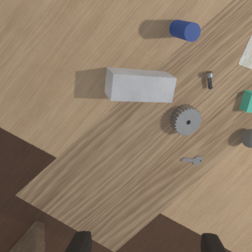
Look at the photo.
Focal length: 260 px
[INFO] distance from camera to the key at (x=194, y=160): 53.7 centimetres
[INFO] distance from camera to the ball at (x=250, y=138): 51.7 centimetres
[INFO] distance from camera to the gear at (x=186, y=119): 46.4 centimetres
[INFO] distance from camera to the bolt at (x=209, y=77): 44.9 centimetres
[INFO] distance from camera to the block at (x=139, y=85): 38.7 centimetres
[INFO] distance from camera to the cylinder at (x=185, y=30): 36.3 centimetres
